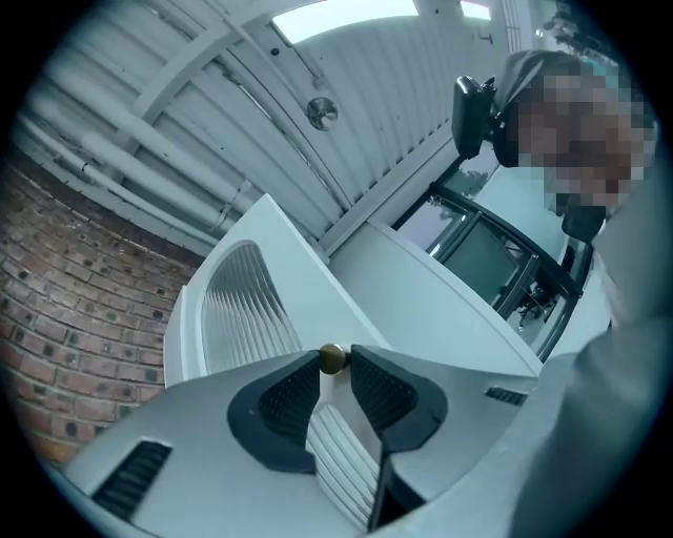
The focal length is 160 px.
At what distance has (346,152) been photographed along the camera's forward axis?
1.32m

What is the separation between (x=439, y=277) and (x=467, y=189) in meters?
1.38

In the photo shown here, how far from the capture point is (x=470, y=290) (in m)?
1.04

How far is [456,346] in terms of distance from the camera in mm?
959

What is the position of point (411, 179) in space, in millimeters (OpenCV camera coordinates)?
(891, -1080, 1673)

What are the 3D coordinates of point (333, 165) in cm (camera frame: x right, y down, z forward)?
(-3.8, -97.2, 134.6)

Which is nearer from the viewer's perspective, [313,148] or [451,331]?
[451,331]

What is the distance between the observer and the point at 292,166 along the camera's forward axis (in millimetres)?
1166

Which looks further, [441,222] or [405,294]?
[441,222]

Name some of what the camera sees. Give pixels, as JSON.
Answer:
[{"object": "door panel", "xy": [243, 306]}, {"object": "knob", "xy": [331, 358]}]

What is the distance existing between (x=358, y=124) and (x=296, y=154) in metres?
0.66

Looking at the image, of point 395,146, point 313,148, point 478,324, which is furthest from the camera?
point 395,146

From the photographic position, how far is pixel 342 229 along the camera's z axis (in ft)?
5.72

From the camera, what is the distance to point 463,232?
145.8cm

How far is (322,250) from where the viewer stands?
64.75 inches

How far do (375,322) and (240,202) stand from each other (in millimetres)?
1336

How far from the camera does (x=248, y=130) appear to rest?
31.93 inches

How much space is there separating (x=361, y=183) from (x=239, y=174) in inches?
48.57
